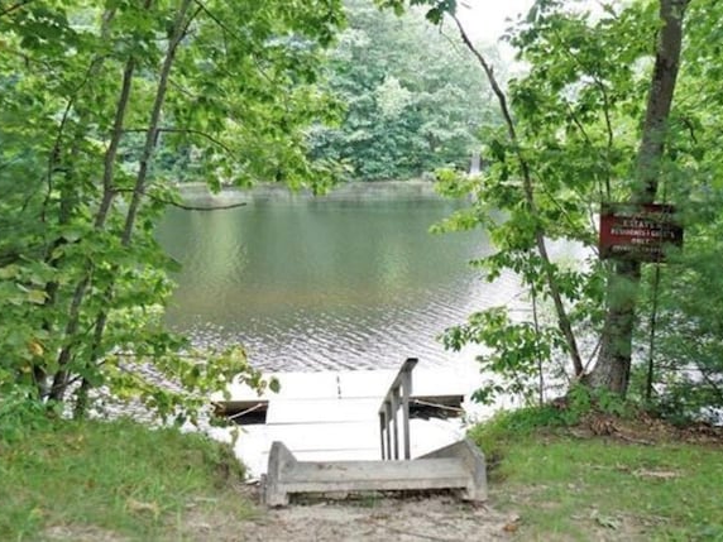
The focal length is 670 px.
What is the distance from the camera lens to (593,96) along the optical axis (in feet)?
16.5

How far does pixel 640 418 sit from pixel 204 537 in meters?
3.20

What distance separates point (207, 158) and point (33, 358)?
7.63 feet

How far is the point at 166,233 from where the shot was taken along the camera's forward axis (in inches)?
1015

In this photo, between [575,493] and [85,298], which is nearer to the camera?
[575,493]

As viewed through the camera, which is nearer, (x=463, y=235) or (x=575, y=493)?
(x=575, y=493)

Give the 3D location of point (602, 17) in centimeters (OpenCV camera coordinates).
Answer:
(172, -182, 484)

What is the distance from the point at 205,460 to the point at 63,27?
2.43 metres

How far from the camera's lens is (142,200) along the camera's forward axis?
193 inches

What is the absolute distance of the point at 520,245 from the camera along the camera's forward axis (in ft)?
16.7

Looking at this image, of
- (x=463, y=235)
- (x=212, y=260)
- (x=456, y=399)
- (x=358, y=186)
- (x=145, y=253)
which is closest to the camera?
(x=145, y=253)

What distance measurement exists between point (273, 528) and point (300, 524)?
4.9 inches

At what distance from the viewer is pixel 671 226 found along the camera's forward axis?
4.36 m

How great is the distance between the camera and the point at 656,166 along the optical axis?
4.34 metres

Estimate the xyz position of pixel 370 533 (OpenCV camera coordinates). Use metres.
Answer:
(0.04, 1.02, 2.60)

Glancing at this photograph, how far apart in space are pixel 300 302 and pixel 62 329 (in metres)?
11.5

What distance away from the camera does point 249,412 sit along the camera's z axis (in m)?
9.17

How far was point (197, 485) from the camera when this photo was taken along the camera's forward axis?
3013mm

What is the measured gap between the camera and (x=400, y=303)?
1595 centimetres

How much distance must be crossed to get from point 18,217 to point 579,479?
128 inches

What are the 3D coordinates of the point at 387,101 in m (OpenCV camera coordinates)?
(1.37, -8.96, 35.57)

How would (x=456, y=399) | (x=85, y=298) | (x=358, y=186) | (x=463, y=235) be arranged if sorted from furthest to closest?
1. (x=358, y=186)
2. (x=463, y=235)
3. (x=456, y=399)
4. (x=85, y=298)

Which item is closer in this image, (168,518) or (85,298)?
(168,518)
